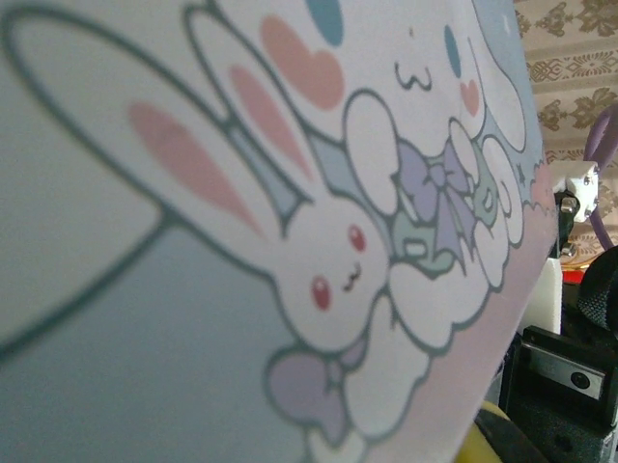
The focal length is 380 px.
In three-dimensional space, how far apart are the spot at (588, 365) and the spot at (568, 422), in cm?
2.2
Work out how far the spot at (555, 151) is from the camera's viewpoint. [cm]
60.4
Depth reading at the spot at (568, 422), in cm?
13.5
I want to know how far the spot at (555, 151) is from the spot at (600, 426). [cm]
59.1
